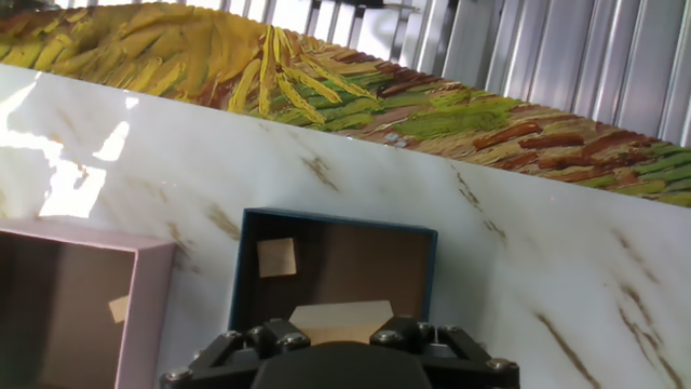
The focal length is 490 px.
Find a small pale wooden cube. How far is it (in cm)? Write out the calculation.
Pixel: (274, 250)
Endpoints: (274, 240), (278, 276)
Apparent span = √((278 - 274)² + (276 - 240)²) = 36 px
Physical span ≈ 2.9 cm
Depth = focal length · physical span / apparent span = 490 · 2.9 / 36 = 39.5 cm
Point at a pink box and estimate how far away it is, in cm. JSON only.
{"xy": [84, 277], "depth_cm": 43.5}
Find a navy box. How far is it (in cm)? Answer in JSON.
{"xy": [363, 259], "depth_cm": 42.9}
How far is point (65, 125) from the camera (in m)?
0.440
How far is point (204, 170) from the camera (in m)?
0.436
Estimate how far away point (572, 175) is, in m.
0.429
